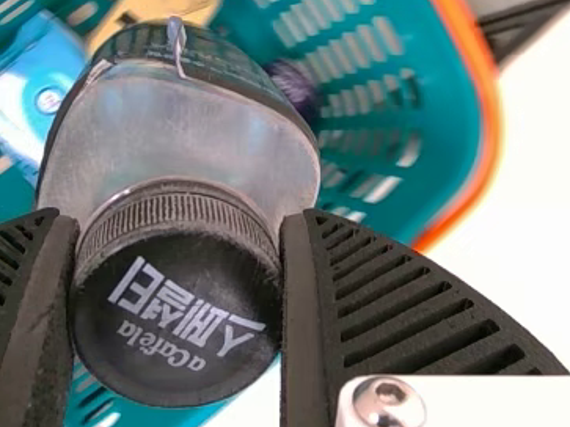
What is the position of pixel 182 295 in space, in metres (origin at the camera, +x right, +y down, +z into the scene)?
(-0.018, 0.014, 0.108)

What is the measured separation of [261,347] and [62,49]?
0.338 meters

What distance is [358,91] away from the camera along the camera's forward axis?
1.359 feet

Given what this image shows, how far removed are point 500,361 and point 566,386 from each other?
13mm

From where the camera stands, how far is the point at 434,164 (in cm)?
33.5

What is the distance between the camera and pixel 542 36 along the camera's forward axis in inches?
15.41

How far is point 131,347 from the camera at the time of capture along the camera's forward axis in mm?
110

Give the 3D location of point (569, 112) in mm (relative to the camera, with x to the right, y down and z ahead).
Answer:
(179, -65, 402)

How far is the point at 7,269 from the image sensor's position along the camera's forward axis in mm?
100

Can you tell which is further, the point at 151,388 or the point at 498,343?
the point at 151,388

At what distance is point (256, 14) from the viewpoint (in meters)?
0.452

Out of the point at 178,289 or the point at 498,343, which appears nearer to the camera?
the point at 498,343

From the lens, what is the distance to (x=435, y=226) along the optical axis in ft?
1.005

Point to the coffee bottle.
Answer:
(176, 140)

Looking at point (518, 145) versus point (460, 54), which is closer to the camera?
point (460, 54)

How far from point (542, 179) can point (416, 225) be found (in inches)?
5.53

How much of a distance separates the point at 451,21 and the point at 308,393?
0.280 metres

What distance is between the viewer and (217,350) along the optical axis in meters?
0.114
